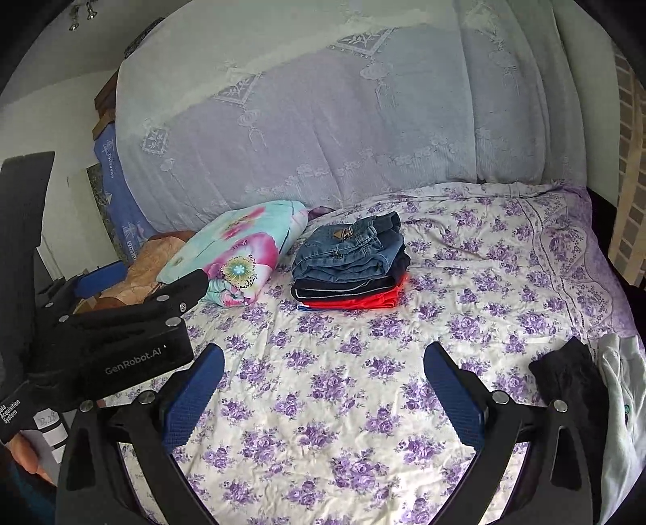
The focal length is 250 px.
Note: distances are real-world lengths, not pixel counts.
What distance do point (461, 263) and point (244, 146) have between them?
78.8cm

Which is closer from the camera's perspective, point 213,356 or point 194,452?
point 213,356

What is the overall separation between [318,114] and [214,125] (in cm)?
39.6

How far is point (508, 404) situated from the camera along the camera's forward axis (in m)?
0.062

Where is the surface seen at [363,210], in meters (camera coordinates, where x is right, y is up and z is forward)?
(0.120, 0.200, 0.745)

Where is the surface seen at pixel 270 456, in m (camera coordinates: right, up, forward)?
(-0.086, -0.287, 0.309)

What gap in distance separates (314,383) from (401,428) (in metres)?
0.176

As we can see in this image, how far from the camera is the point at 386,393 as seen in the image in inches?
14.35

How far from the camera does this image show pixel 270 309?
60.6cm

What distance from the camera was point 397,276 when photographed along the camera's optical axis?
49.0cm

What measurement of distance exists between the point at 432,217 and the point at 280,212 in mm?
481

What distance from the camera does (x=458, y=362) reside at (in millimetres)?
372

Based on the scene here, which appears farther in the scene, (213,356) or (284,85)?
(284,85)

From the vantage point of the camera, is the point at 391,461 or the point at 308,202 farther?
the point at 308,202

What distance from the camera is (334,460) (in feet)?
0.942

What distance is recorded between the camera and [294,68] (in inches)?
22.68

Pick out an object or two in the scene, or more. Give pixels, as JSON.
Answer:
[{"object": "white garment", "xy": [622, 404]}]

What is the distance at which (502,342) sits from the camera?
14.62 inches
